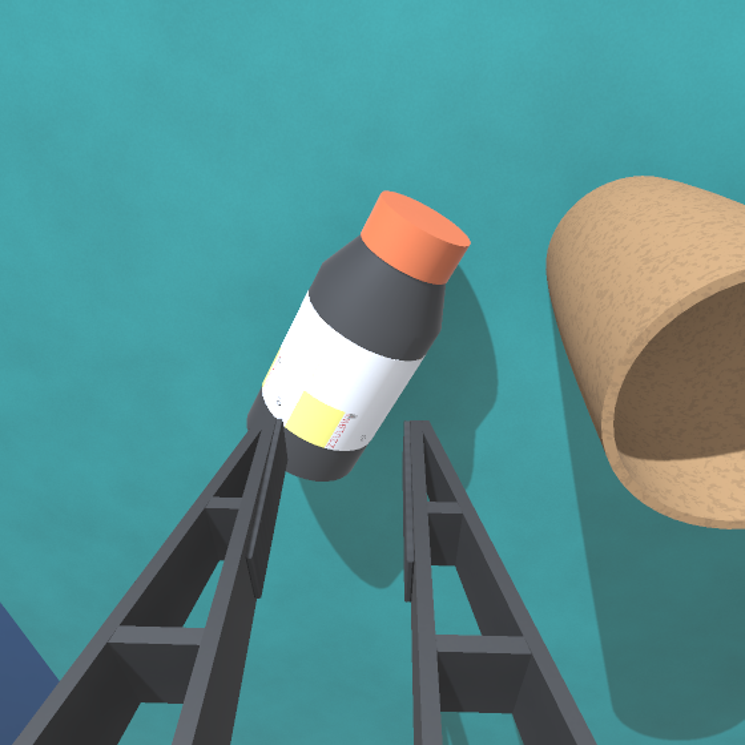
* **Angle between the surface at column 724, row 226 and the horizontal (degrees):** 90 deg
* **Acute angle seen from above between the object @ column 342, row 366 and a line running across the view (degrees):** 63 deg
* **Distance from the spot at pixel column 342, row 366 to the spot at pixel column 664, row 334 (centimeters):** 10.6 centimetres
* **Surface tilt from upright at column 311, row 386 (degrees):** 70 deg
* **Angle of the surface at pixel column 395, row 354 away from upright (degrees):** 61 deg
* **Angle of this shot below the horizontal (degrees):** 61 deg
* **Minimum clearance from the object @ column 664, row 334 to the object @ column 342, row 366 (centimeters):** 2.6 centimetres
